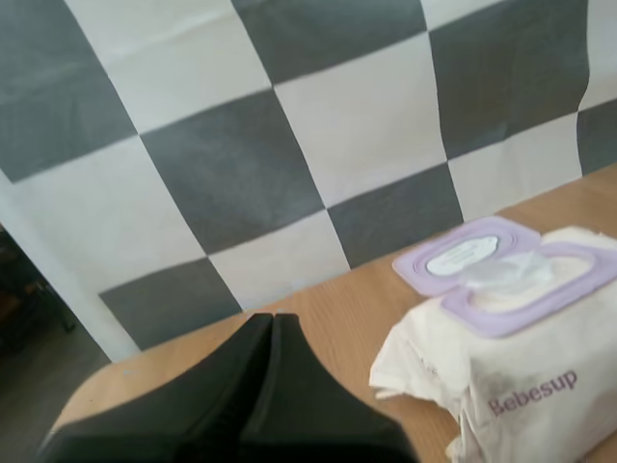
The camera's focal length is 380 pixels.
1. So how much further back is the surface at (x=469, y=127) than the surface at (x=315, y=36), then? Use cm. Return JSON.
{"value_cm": 6.9}
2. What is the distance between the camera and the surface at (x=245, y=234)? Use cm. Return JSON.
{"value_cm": 45.9}
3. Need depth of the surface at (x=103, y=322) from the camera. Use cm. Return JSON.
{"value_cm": 49.1}
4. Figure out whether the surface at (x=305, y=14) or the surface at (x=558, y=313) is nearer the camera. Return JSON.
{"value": "surface at (x=558, y=313)"}
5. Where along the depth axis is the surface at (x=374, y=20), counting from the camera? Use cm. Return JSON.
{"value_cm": 35.0}
